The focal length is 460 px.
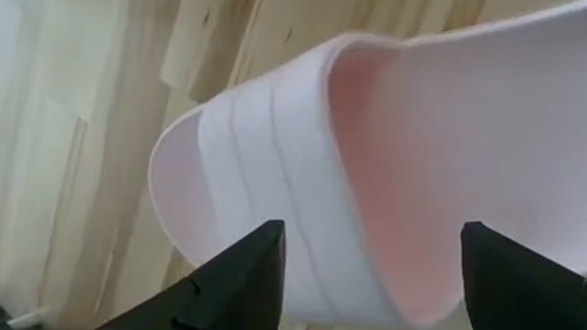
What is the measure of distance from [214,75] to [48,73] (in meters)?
0.13

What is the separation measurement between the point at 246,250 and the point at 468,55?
10.1cm

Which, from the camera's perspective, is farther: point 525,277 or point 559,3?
point 559,3

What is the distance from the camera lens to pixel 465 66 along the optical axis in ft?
0.47

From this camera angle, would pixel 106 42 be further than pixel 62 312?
No

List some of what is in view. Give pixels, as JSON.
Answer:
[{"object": "near-edge slide", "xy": [266, 202]}]

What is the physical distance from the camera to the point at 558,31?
0.14 m

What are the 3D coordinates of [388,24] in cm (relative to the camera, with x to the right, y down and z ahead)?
(3.8, -5.7, 18.0)

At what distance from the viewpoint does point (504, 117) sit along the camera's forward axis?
141mm

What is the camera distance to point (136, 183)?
0.27 m

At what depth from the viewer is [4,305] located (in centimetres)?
35.2

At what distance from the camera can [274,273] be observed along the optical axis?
0.305 feet

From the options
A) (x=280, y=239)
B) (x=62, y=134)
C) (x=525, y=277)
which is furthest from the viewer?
(x=62, y=134)

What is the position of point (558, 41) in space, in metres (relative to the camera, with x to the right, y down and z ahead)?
(0.083, -0.039, 0.135)

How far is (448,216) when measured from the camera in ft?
0.49

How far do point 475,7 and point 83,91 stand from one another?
227 millimetres

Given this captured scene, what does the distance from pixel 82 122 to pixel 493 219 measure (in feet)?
0.80

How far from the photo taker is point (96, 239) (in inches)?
11.42
